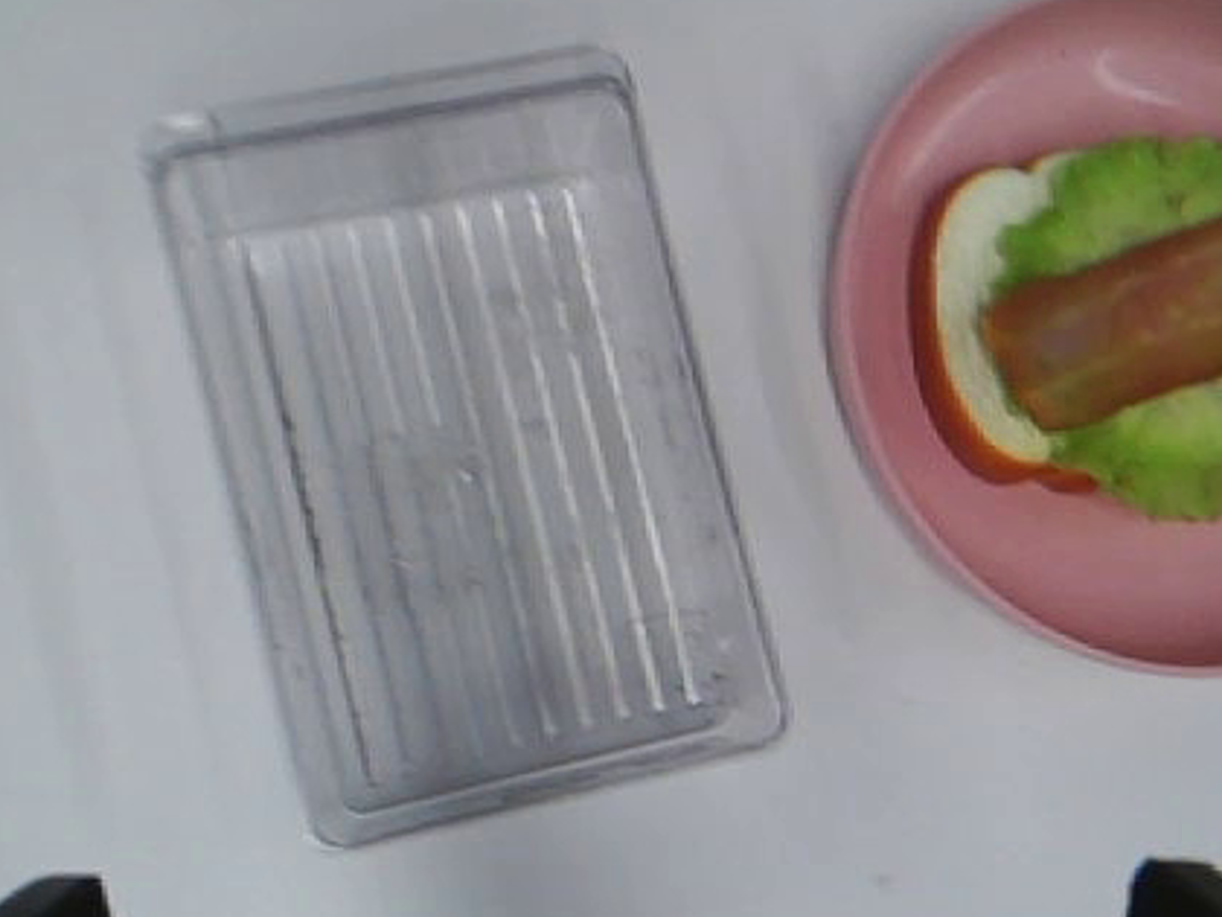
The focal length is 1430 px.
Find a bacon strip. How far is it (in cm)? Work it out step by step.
Location: (1162, 318)
Opposite edges: (1170, 237), (1218, 377)
Span in pixels = sqrt((1218 - 1170)**2 + (377 - 237)**2) = 148 px
True span ~ 4.4 cm
Depth = focal length * true span / span in pixels = 1430 * 4.4 / 148 = 42.5 cm
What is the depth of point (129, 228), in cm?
42.3
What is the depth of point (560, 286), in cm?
43.8
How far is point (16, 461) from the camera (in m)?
0.414
